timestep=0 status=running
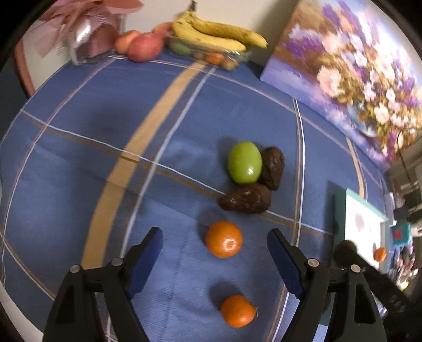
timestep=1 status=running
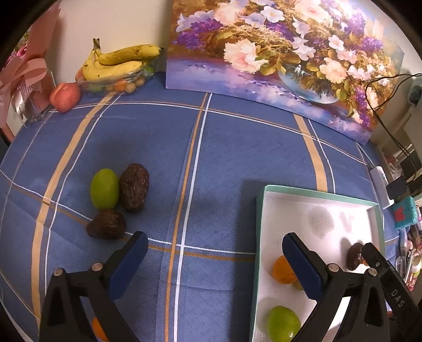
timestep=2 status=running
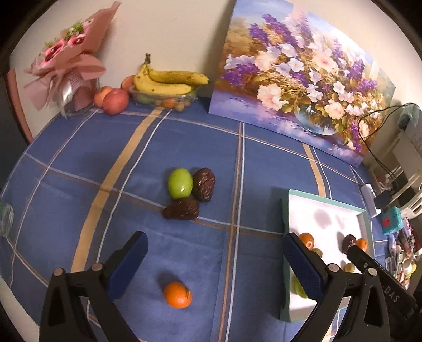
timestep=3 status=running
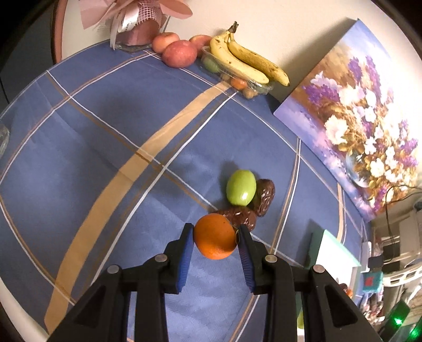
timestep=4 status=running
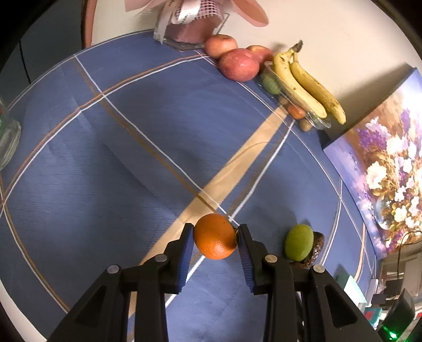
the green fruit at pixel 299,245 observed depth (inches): 7
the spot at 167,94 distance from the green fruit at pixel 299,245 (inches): 11
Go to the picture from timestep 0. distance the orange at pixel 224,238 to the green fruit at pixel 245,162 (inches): 3
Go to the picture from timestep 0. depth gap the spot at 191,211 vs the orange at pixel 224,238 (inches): 1
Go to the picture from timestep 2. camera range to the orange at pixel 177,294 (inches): 6
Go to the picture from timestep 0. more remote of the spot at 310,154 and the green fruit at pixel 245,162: spot at 310,154
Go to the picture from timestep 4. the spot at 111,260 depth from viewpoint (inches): 5
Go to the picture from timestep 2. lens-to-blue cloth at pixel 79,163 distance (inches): 10
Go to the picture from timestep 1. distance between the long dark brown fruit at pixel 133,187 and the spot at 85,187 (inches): 4
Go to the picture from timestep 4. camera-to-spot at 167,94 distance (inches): 8
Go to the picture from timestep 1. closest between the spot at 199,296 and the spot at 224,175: spot at 199,296
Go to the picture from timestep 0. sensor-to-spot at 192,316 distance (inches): 5
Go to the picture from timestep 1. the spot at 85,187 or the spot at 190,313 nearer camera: spot at 190,313
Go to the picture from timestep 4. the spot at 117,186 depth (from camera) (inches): 6
